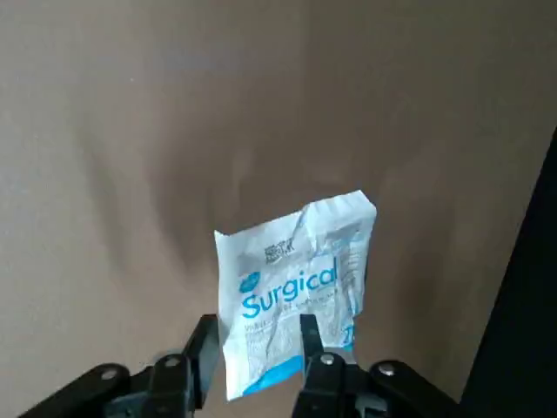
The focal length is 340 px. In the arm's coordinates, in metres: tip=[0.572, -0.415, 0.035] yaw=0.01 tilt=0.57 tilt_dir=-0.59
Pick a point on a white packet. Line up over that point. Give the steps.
White packet: pixel (291, 293)
Spot straight below the gripper: (260, 327)
Gap right in the picture ≈ 0.017 m
Gap up in the picture ≈ 0.013 m
Picture right, in the arm's axes = (cos(yaw), sin(yaw)) = (cos(0.01), sin(0.01)) = (1.000, 0.010)
Picture up, in the arm's axes = (-sin(yaw), cos(yaw)) = (-0.010, 1.000)
Move = gap right × picture right + gap up × picture up = 0.017 × (1.000, 0.010) + 0.013 × (-0.010, 1.000) = (0.017, 0.013) m
Goal = tip + move = (0.572, -0.415) + (0.017, 0.013) = (0.589, -0.402) m
Distance to move = √(0.017² + 0.013²) = 0.021 m
Lined up already (within 0.02 m)? 0.021 ≥ 0.02, so no
